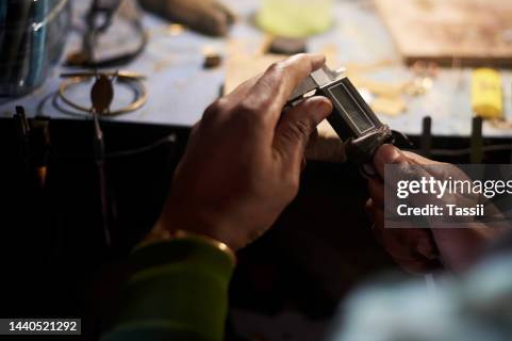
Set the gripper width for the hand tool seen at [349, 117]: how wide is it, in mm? Approx. 33 millimetres.
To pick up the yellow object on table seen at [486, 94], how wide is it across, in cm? Approx. 3.2 centimetres.
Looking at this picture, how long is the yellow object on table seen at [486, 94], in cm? Approx. 5.1 centimetres.
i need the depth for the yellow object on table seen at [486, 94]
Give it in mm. Approx. 1031 millimetres.
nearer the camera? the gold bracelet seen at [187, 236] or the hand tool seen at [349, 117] The gold bracelet.
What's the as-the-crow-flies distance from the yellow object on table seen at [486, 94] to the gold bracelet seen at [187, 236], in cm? Approx. 44.8 centimetres.
